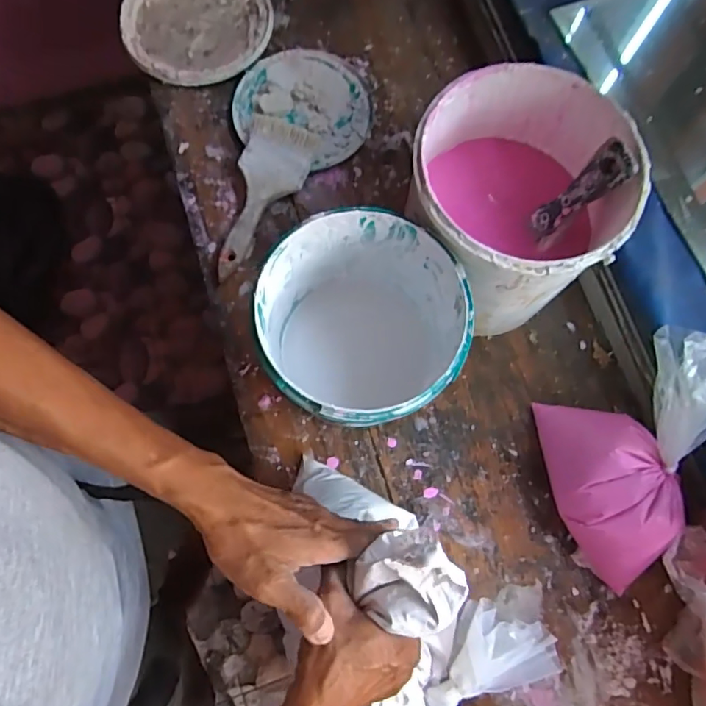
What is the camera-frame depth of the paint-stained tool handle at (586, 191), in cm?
44.8
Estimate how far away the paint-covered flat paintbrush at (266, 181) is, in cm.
59.0
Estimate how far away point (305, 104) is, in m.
0.617
